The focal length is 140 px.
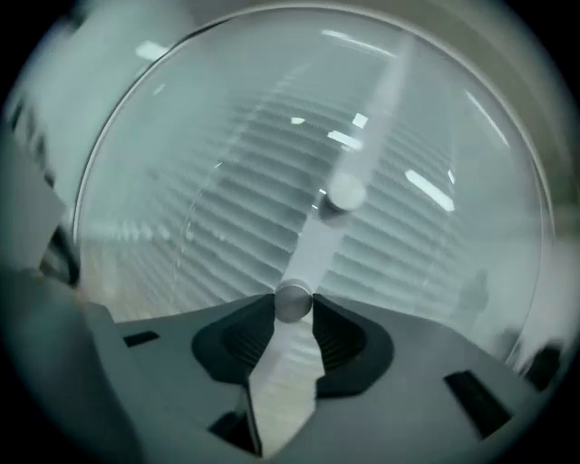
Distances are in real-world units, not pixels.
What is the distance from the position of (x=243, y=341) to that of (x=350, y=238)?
4.55 inches

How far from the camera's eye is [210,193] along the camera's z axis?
144 mm

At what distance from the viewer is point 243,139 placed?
0.465 ft

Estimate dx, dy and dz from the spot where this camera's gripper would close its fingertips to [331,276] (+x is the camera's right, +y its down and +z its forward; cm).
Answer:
(4.5, -0.9, 1.6)

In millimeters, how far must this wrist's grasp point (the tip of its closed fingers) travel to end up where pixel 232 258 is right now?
67

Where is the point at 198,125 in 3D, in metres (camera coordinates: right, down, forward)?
(-0.136, -0.155, 0.150)

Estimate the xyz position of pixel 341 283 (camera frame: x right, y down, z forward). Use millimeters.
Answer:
(48, 51, 122)

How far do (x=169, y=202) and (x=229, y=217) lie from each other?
10.5 centimetres

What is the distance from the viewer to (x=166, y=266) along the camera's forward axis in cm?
15.1

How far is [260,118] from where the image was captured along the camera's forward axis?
0.460 ft

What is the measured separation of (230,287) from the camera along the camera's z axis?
0.456ft

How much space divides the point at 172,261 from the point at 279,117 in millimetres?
231

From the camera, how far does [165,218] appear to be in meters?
0.151

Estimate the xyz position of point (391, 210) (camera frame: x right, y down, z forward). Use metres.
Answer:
(0.101, -0.020, 0.118)

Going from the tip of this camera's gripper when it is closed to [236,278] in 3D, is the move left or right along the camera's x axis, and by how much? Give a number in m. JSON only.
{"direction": "left", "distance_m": 0.052}

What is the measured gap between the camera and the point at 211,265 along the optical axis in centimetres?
14.1

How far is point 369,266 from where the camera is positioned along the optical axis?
0.392ft

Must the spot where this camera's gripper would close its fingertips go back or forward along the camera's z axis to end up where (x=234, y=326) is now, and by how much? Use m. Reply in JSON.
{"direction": "back", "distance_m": 0.051}

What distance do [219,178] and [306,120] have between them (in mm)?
122

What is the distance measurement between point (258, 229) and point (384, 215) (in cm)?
12.6

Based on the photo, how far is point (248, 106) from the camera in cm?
14.2

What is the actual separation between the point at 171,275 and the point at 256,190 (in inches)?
6.50
